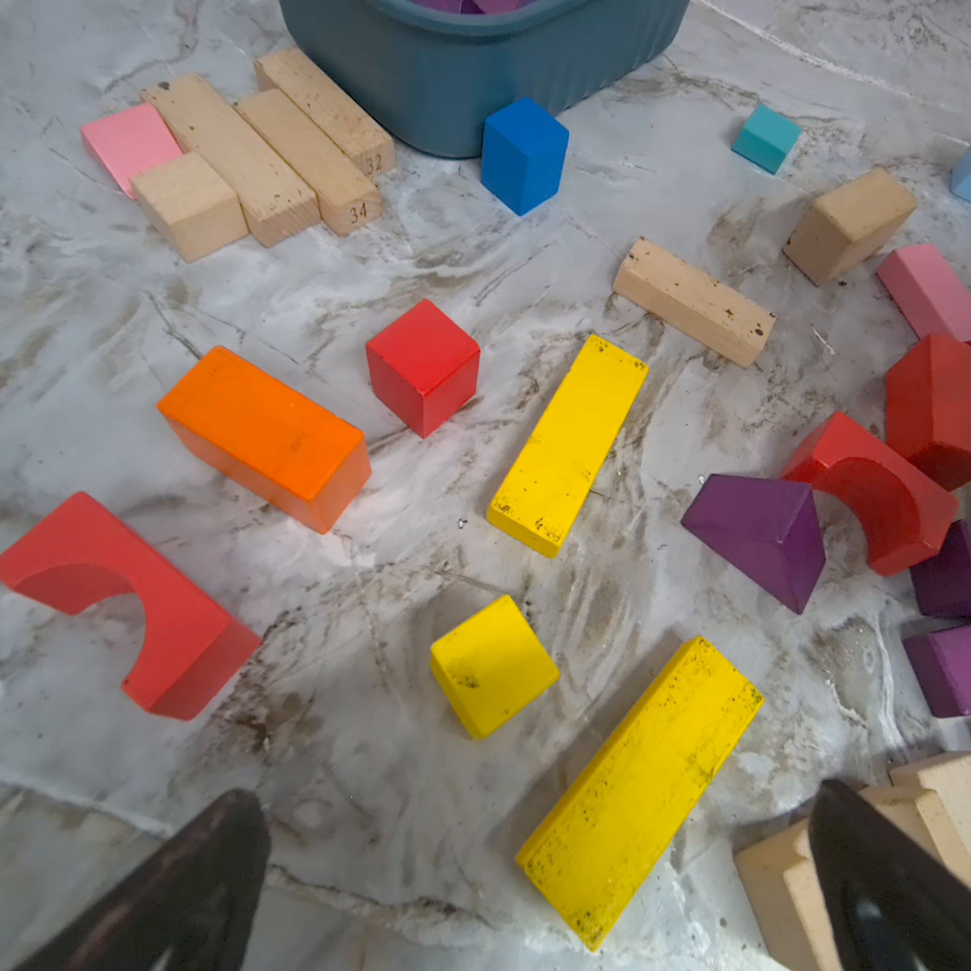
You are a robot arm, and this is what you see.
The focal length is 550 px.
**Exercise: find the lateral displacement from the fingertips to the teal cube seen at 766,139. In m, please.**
0.127 meters right

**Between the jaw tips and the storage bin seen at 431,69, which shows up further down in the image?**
the jaw tips

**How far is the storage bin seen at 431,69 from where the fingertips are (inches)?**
10.2 inches

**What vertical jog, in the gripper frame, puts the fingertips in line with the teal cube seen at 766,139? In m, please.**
0.119 meters up

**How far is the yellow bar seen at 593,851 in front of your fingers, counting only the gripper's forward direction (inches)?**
1.3 inches

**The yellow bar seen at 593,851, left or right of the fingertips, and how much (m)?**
0.015 meters right

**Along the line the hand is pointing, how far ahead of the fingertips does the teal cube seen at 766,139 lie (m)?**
0.293 meters

